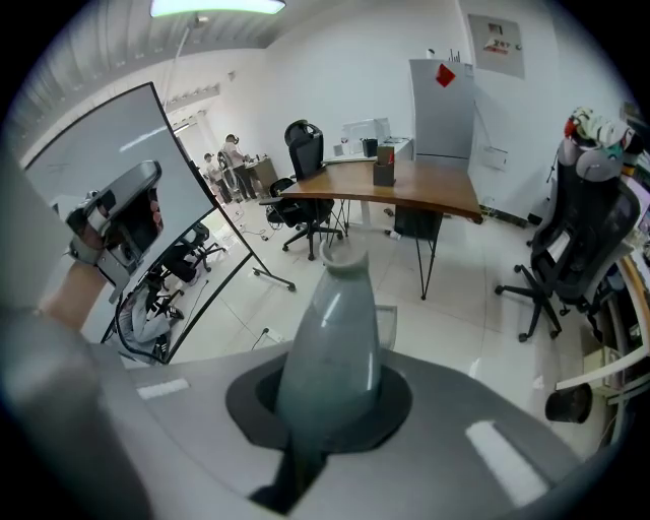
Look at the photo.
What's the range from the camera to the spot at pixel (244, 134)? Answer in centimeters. About 262.1cm from the camera.
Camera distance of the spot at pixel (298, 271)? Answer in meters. The depth is 1.447m.
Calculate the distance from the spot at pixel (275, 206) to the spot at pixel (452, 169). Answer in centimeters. That's roughly 124.7cm.
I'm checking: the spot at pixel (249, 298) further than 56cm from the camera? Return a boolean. True
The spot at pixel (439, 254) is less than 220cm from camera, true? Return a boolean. True
